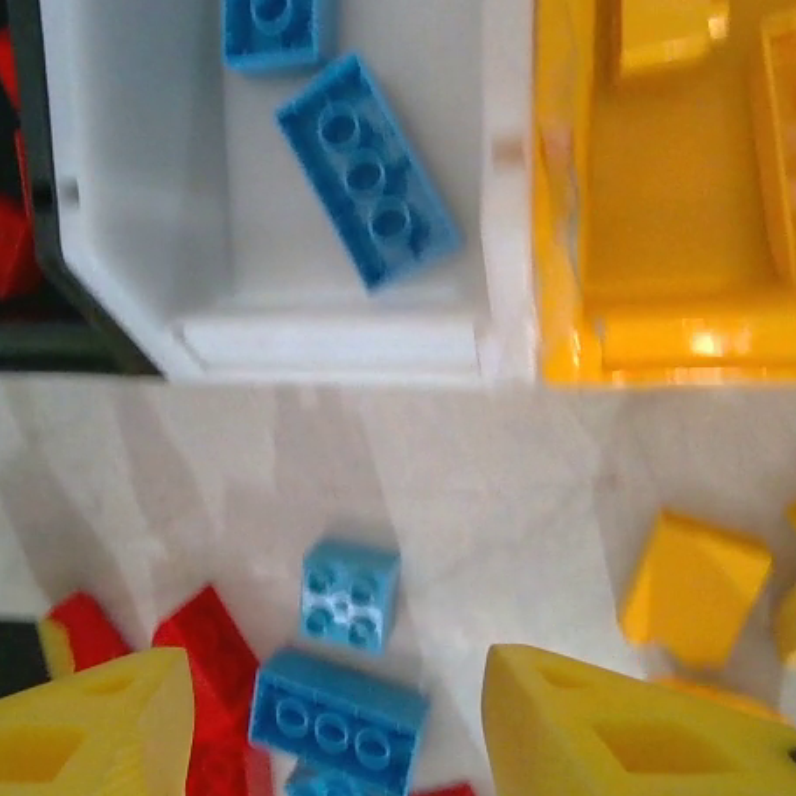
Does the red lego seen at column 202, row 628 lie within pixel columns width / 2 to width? No
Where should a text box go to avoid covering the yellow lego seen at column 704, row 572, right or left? Left
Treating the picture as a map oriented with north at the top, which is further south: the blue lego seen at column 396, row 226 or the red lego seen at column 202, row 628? The red lego
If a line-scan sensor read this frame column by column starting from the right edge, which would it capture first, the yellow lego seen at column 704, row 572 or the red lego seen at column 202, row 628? The yellow lego
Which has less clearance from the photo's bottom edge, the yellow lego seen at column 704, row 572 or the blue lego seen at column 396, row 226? The yellow lego
